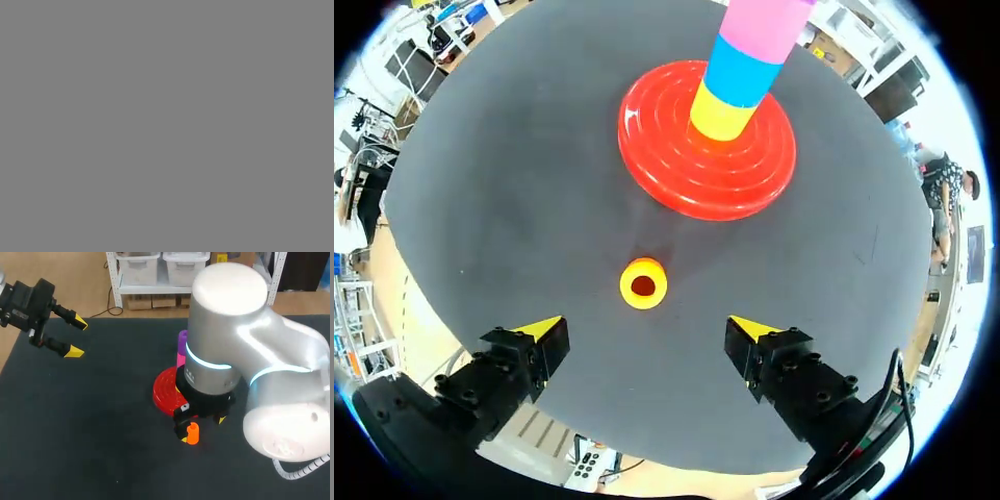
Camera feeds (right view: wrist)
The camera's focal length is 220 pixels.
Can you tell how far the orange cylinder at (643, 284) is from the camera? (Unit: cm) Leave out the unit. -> 12.5
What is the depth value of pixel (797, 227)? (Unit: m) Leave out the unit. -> 0.180
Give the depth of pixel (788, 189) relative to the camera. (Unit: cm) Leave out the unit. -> 18.2
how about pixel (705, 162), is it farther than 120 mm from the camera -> Yes
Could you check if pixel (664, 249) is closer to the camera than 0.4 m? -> Yes
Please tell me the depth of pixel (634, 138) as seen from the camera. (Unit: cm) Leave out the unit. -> 16.0
